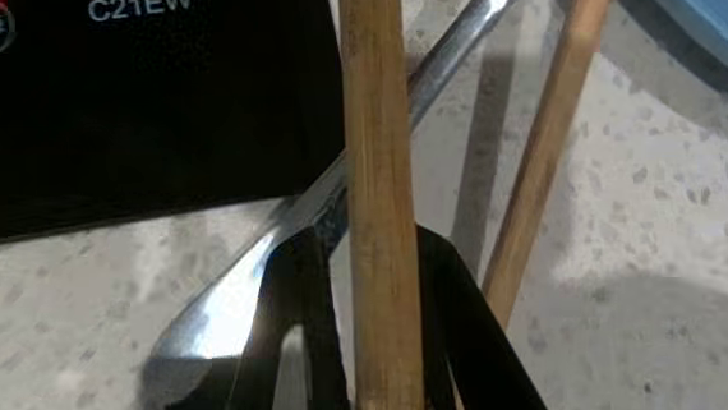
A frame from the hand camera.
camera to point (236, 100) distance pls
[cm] Depth: 17.7 cm.
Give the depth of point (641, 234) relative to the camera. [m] I'd estimate 0.191 m.
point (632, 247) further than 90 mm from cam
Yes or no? yes
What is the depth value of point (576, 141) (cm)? Looks like 19.3 cm.
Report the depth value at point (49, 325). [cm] Around 16.5 cm.
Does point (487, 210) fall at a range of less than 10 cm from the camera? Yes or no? no
